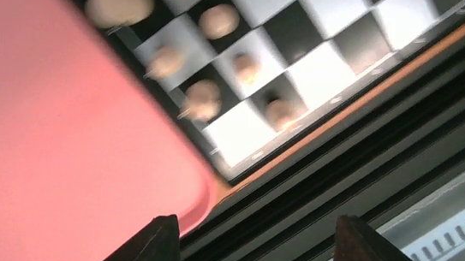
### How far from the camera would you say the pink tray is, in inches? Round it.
9

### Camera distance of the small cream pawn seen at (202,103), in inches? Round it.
8

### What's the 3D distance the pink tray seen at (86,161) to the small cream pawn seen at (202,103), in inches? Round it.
4

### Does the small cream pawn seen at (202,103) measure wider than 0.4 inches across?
yep

